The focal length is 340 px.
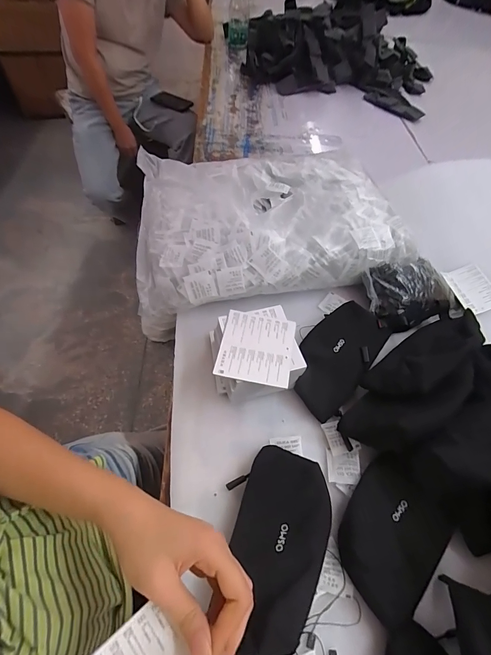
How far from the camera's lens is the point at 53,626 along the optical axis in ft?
0.845

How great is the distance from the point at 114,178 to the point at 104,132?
0.572 ft

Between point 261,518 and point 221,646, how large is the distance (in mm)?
125

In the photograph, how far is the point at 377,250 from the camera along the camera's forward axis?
1.739ft

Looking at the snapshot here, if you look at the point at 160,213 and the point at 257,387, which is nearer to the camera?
the point at 257,387

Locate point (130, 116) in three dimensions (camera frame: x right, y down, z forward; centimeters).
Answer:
(-48.6, -88.7, 141.1)

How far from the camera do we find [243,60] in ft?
3.961

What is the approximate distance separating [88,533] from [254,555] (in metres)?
0.166

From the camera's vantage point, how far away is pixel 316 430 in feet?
1.433

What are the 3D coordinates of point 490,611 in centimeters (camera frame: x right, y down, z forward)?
(21.5, 25.0, 29.4)

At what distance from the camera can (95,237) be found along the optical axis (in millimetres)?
1777

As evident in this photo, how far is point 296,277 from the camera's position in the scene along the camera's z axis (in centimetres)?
51.8

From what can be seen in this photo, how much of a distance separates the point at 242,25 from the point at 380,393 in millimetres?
1307

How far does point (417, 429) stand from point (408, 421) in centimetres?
1.1

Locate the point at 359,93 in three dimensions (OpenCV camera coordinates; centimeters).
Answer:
(37.1, -75.8, 108.5)

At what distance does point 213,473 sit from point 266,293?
0.899 feet

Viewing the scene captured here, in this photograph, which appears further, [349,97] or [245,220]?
[349,97]

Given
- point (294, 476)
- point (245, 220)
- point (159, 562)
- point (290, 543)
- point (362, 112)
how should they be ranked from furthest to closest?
1. point (362, 112)
2. point (245, 220)
3. point (294, 476)
4. point (290, 543)
5. point (159, 562)

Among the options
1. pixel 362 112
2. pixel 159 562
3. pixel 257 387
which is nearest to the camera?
pixel 159 562

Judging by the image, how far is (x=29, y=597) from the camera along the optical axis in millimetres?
262

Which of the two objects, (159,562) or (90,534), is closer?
(159,562)

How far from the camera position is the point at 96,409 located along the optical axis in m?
1.235

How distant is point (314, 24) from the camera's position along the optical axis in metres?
1.078
